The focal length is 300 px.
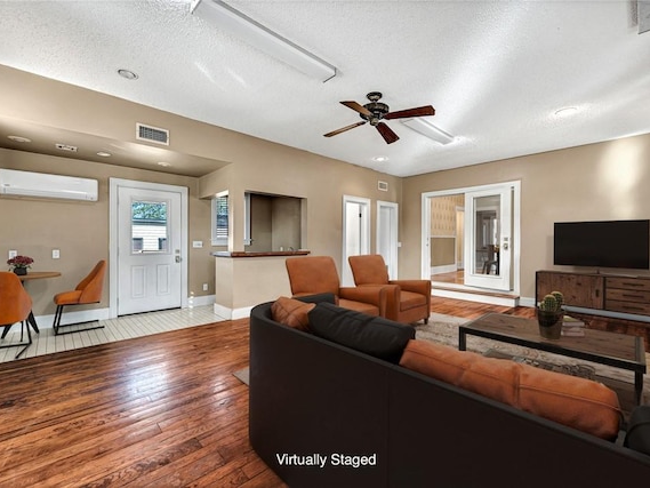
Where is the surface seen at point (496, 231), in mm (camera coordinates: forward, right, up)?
(5870, 3365, 245)

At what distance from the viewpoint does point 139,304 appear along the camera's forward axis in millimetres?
4718

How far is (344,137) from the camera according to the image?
4632 millimetres

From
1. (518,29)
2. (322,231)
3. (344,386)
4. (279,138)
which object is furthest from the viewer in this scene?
(322,231)

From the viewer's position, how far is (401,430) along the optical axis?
3.13 feet

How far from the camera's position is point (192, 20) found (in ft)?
7.30

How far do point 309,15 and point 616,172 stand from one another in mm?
5177

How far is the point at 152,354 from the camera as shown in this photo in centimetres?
310

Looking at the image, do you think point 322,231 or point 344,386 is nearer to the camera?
point 344,386

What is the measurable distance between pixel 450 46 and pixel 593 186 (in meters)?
4.03

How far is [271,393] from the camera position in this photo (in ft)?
4.94

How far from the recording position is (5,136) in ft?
10.8

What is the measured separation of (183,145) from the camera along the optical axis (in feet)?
12.8

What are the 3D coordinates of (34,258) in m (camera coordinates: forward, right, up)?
(3.90, -3.77, -0.19)

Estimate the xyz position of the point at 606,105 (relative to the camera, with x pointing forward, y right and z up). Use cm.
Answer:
(343, 323, 158)

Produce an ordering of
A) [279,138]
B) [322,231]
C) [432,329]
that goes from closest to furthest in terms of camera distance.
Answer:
1. [432,329]
2. [279,138]
3. [322,231]

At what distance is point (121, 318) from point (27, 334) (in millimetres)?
1101

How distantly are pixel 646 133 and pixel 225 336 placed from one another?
643 cm

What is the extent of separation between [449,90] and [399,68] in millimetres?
735

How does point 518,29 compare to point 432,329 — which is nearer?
point 518,29

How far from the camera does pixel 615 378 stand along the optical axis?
2.55 meters

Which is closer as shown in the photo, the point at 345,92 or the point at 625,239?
the point at 345,92

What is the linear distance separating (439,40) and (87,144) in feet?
12.8
